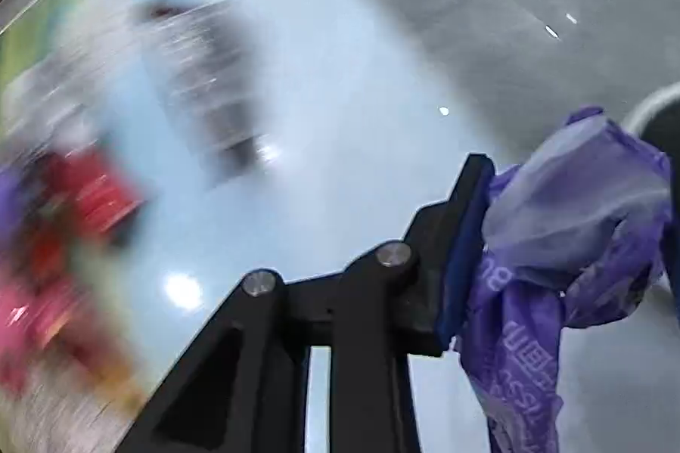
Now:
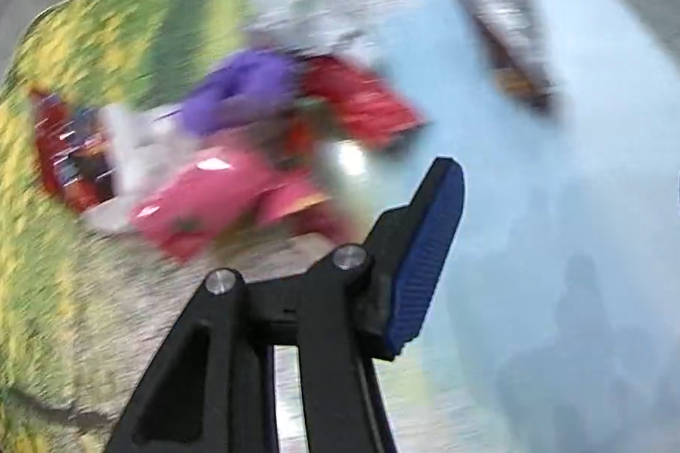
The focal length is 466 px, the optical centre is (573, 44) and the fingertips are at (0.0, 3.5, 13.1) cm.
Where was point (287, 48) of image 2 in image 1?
[23, 154]
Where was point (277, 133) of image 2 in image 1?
[29, 252]
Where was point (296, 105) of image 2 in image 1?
[40, 215]
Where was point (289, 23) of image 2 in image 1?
[25, 119]
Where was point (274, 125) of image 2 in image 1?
[25, 244]
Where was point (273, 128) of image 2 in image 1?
[24, 248]
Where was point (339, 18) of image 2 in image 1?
[67, 95]
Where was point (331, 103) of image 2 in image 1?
[68, 202]
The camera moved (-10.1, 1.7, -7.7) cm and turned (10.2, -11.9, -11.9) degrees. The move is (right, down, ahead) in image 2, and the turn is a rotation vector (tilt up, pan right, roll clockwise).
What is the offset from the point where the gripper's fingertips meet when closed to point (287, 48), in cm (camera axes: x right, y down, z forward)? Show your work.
Same point in image 1: (23, 154)
Lens distortion: too large to triangulate
Depth by eye ≈ 24.0 cm
Right of the camera ≈ -17.0 cm
Down from the camera ≈ 0.2 cm
Offset = (right, down, depth) - fingertips = (-17.0, 0.2, 24.0) - (0.0, 3.5, 13.1) = (-17.0, -3.3, 10.9) cm
Between the fingers? no
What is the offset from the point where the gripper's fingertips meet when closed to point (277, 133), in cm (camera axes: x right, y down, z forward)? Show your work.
Same point in image 1: (29, 252)
Lens distortion: too large to triangulate
Depth by eye ≈ 18.1 cm
Right of the camera ≈ -13.6 cm
Down from the camera ≈ 4.1 cm
Offset = (right, down, depth) - fingertips = (-13.6, 4.1, 18.1) - (0.0, 3.5, 13.1) = (-13.6, 0.6, 5.0) cm
Between the fingers? no
